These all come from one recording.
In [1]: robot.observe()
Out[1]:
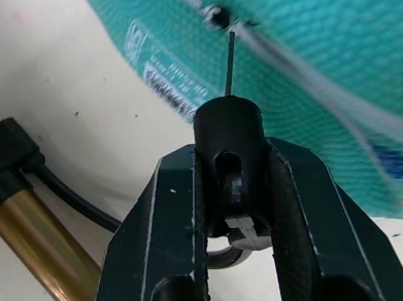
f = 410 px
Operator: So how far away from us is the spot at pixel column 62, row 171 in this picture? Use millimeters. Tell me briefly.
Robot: 235 millimetres from the camera.
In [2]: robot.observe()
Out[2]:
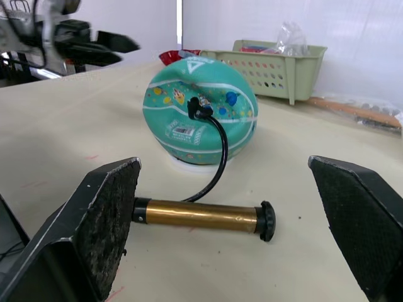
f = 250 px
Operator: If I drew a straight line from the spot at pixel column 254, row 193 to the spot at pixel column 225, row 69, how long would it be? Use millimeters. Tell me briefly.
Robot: Best guess: 181 millimetres.
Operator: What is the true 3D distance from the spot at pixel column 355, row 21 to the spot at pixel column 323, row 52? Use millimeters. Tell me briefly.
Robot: It's about 215 millimetres.
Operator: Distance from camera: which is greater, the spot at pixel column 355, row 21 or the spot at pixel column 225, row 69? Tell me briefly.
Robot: Looks like the spot at pixel column 355, row 21.
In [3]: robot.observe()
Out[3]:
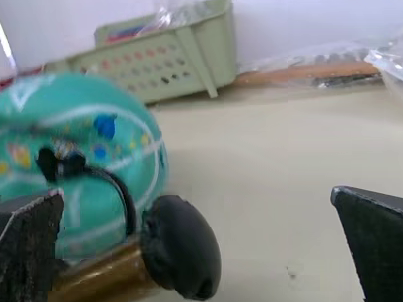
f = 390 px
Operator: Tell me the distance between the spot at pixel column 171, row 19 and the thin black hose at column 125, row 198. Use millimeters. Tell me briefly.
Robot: About 414 millimetres apart.
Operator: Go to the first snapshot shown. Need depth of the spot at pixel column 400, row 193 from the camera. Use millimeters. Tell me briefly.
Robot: Estimated at 105 millimetres.
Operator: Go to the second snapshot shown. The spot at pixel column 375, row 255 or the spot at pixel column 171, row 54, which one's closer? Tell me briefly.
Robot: The closer one is the spot at pixel column 375, row 255.
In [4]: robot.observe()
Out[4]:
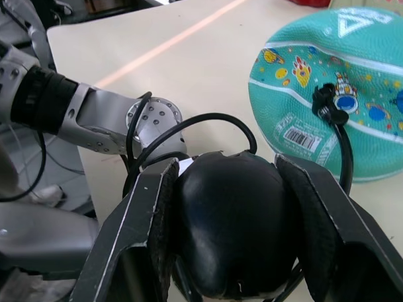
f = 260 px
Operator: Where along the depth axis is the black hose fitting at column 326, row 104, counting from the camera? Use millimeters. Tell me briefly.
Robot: Around 218 millimetres.
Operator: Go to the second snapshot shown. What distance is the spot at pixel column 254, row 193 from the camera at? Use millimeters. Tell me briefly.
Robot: Looks like 343 millimetres.
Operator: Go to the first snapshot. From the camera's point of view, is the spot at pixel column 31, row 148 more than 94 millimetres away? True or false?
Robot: True.
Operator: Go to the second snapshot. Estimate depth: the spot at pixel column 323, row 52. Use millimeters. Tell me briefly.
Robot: 599 millimetres or so.
